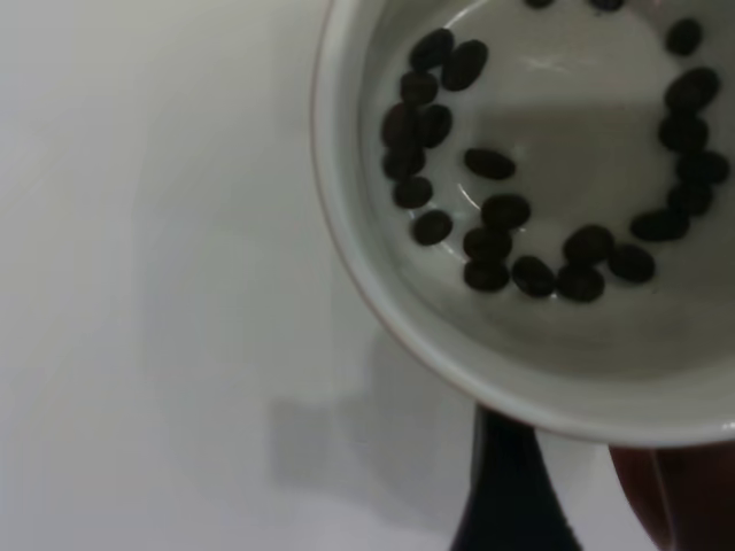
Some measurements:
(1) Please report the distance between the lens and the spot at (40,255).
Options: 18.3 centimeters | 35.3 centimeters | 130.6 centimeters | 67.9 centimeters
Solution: 18.3 centimeters
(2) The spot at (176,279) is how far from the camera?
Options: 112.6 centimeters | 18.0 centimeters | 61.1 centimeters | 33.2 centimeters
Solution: 18.0 centimeters
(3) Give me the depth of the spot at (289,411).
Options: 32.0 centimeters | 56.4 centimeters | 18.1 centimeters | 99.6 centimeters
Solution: 18.1 centimeters
